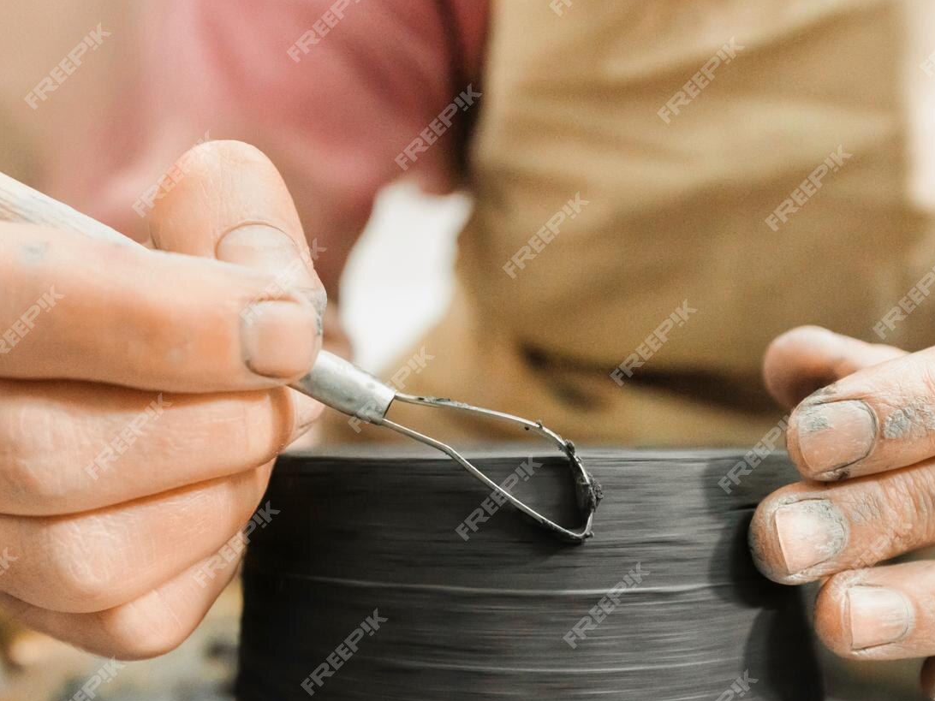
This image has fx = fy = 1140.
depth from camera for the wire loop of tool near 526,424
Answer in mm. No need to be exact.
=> 196 millimeters
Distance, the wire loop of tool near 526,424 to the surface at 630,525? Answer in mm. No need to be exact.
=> 25 millimeters
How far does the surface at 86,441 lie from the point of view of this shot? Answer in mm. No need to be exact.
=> 186 millimeters
